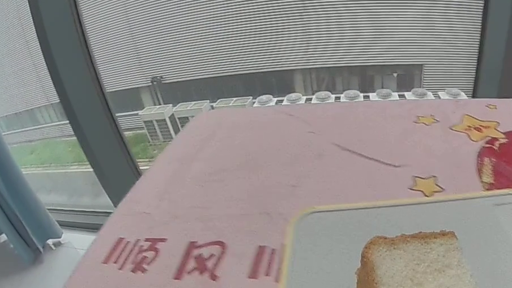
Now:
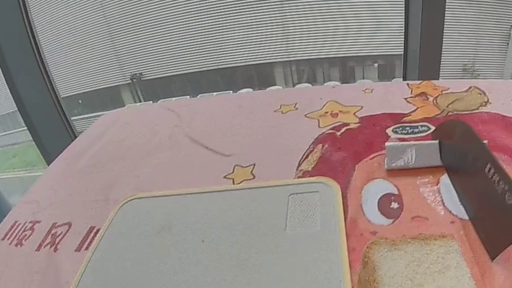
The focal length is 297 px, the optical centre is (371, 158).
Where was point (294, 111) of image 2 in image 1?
[436, 123]
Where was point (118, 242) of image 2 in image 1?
[320, 265]
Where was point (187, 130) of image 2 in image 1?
[327, 137]
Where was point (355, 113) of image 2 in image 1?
[496, 128]
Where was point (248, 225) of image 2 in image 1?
[472, 236]
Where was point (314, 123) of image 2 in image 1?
[464, 137]
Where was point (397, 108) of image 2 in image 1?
out of view
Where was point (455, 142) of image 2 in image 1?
out of view
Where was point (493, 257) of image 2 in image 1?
out of view
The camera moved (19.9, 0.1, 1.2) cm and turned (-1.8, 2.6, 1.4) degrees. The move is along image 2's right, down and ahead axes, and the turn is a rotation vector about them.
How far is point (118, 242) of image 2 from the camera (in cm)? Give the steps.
Same point in image 1: (320, 265)
Lens distortion: too large to triangulate
Depth ≈ 23.3 cm
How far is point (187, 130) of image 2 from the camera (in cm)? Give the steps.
Same point in image 1: (327, 137)
Lens distortion: too large to triangulate
Depth ≈ 41.4 cm
